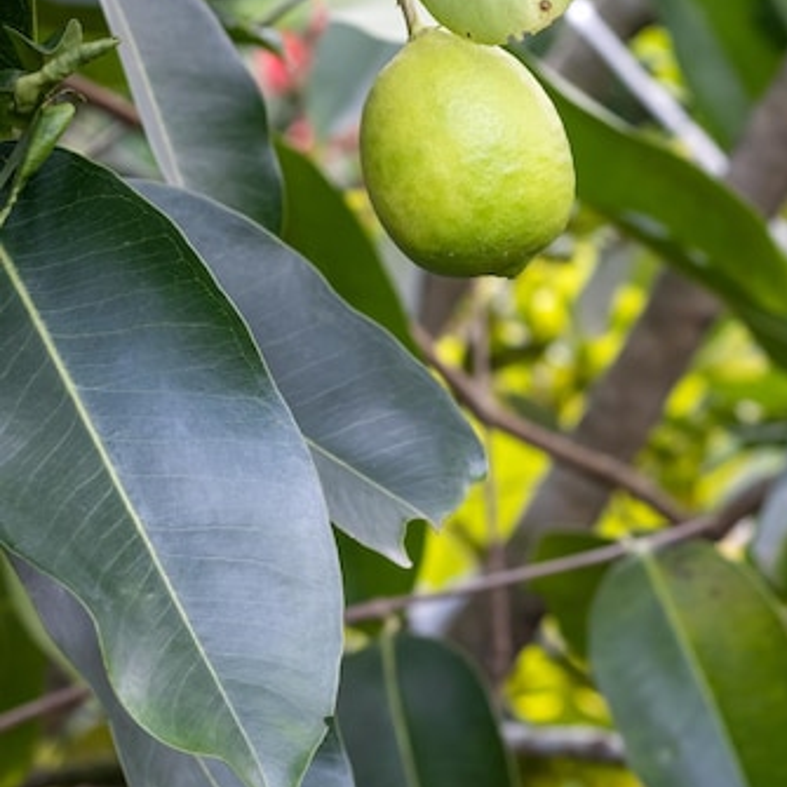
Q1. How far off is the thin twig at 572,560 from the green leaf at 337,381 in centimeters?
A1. 36.2 centimetres.

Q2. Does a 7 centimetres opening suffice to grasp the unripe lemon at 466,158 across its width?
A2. Yes.

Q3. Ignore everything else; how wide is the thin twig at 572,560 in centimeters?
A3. 0.6 centimetres.

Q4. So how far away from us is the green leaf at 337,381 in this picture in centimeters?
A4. 70.5 centimetres.

